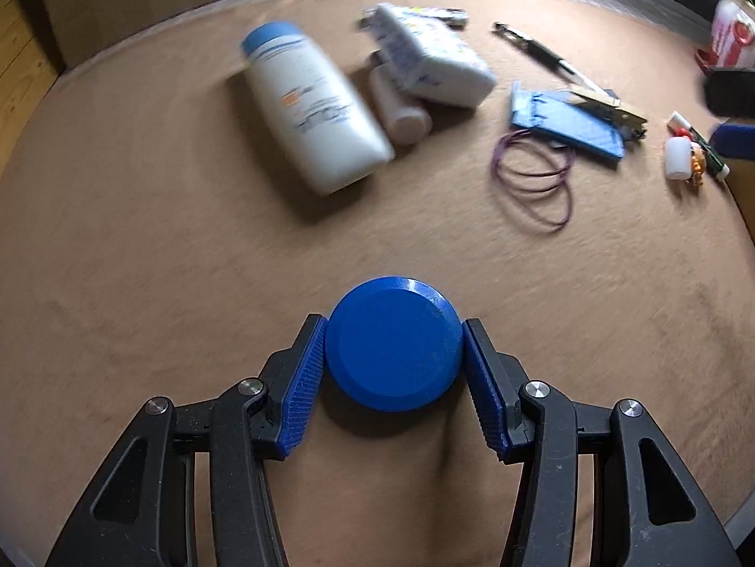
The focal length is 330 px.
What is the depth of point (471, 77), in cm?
15.8
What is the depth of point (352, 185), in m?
0.156
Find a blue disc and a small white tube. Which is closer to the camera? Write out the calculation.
Blue disc: at (393, 334), depth ≈ 11.0 cm
Small white tube: at (405, 120), depth ≈ 15.3 cm
Comparison: 11.0 < 15.3
Closer to the camera: blue disc
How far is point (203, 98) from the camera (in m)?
0.187
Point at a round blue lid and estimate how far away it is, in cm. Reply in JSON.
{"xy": [271, 30], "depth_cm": 17.5}
